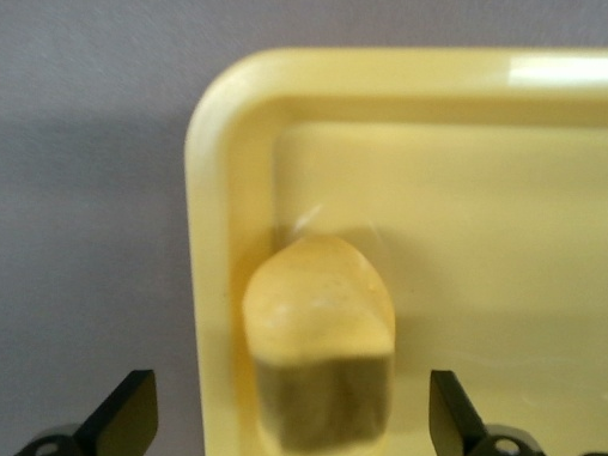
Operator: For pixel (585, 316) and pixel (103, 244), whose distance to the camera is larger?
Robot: pixel (103, 244)
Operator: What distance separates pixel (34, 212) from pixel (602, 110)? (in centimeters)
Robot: around 24.4 cm
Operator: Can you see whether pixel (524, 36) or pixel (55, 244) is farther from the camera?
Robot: pixel (55, 244)
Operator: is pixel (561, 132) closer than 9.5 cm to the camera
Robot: no
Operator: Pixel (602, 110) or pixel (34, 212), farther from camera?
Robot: pixel (34, 212)
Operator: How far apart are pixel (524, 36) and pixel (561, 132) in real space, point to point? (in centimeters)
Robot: around 3.9 cm
